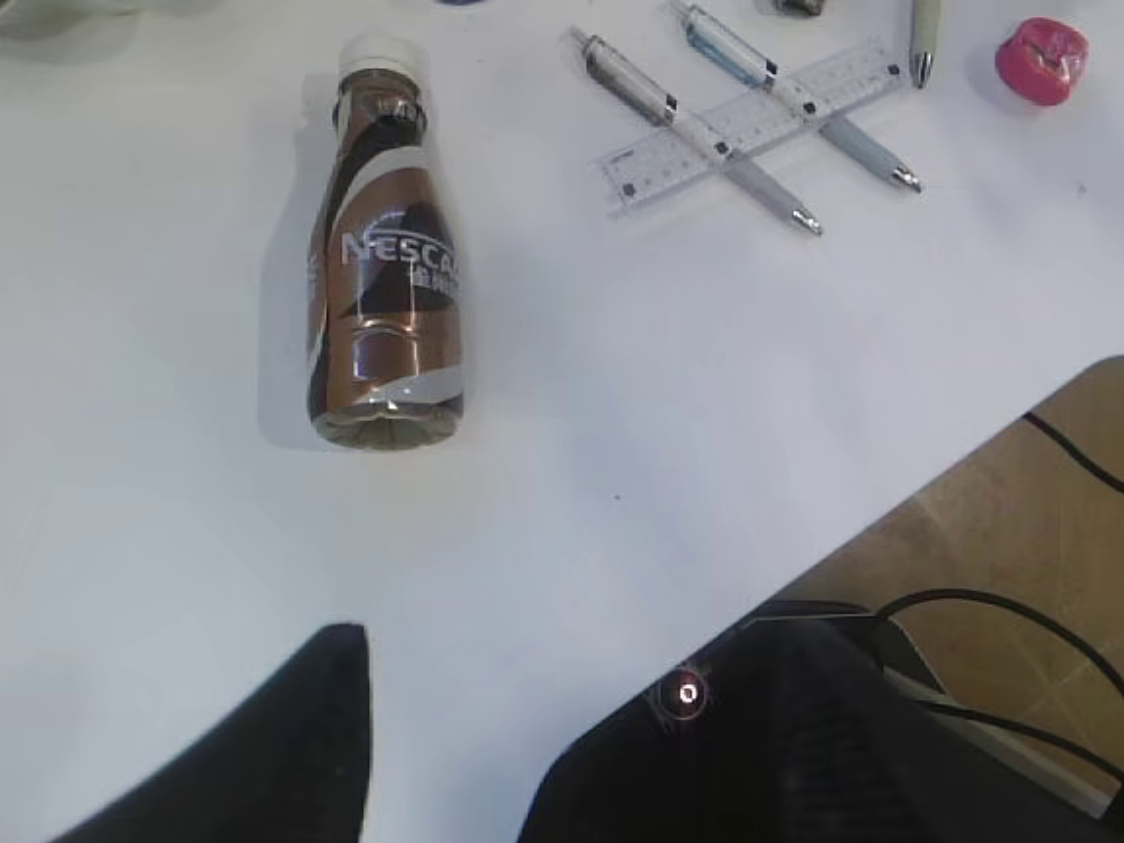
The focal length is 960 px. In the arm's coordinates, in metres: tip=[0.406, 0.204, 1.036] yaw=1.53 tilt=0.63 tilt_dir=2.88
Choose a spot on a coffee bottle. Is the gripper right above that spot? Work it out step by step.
Coffee bottle: at (384, 274)
Where the gripper would land: (455, 680)
Error right in the picture ≈ -0.035 m
Error up in the picture ≈ 0.142 m
Picture right, in the arm's axes = (cos(yaw), sin(yaw)) = (cos(1.53), sin(1.53)) = (0.041, 0.999)
Picture up, in the arm's axes = (-sin(yaw), cos(yaw)) = (-0.999, 0.041)
Move = error right · picture right + error up · picture up = -0.035 · (0.041, 0.999) + 0.142 · (-0.999, 0.041) = (-0.143, -0.029) m
New position = tip + move = (0.406, 0.204) + (-0.143, -0.029) = (0.263, 0.175) m
Distance to move = √((-0.143)² + (-0.029)²) = 0.146 m
Lined up (within 0.02 m)? 0.146 ≥ 0.02, so no
